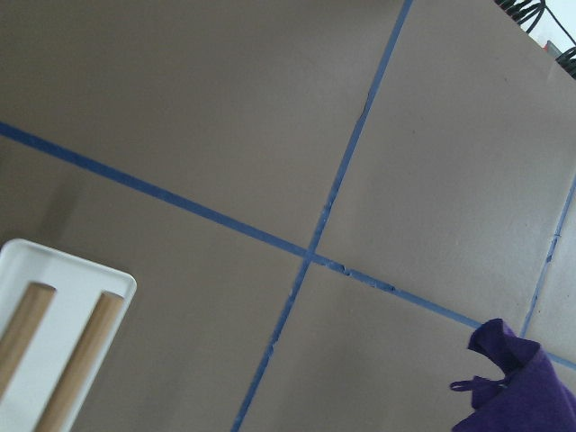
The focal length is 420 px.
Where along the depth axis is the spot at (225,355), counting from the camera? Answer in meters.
about 0.424 meters
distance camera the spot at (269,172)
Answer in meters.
about 0.427 meters
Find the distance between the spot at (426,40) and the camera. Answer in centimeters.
about 50.2 centimeters
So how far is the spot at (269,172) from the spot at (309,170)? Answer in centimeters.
about 4.6 centimeters
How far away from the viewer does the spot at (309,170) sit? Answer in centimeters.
about 44.7 centimeters
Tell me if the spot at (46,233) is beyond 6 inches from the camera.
yes
